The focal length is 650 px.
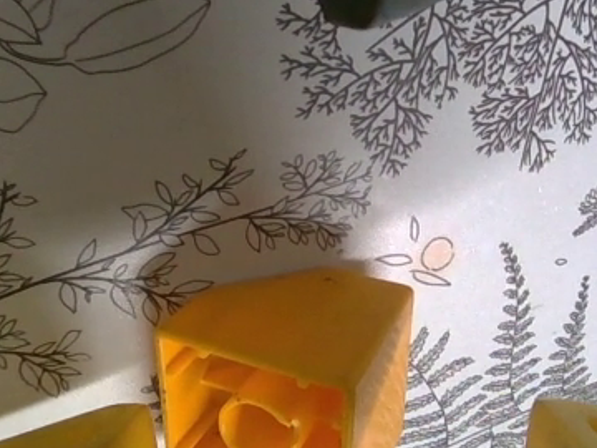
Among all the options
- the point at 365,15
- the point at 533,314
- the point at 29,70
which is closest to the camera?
the point at 365,15

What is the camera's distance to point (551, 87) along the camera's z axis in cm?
11.8

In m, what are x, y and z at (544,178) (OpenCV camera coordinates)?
(0.049, -0.009, 0.127)

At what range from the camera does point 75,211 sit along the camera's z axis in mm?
94

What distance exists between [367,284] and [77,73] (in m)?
0.057

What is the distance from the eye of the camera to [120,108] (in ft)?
0.298

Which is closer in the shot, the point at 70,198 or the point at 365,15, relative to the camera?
the point at 365,15

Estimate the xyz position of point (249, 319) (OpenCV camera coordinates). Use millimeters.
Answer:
(-7, 14, 100)

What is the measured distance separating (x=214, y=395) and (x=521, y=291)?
0.069 m

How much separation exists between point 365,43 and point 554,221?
6.0 centimetres

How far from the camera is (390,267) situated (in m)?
0.120

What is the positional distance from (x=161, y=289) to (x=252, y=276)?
0.050 feet

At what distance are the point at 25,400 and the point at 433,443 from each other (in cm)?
8.6

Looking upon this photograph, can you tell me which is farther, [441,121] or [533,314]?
[533,314]

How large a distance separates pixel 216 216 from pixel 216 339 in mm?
19

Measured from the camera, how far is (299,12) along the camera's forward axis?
0.095 metres

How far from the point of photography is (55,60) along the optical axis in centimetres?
8.5

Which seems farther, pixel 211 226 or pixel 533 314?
pixel 533 314

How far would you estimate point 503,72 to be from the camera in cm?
11.3

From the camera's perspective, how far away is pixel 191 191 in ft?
0.327

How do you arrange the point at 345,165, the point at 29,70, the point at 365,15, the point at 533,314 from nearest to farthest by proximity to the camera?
the point at 365,15 → the point at 29,70 → the point at 345,165 → the point at 533,314

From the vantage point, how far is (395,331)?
10.3 centimetres

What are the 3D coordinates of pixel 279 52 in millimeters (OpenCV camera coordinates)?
(-3, -26, 96)
